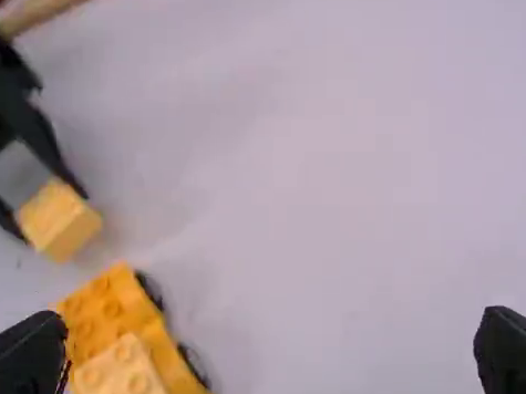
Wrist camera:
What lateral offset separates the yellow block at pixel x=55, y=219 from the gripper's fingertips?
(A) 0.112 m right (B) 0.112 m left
(B)

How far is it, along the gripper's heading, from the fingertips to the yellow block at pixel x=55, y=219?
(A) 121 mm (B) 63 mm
(A)

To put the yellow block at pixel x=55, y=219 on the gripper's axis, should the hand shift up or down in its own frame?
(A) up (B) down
(B)

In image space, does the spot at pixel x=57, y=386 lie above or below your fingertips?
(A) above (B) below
(B)

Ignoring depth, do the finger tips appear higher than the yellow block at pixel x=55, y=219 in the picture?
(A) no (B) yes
(A)

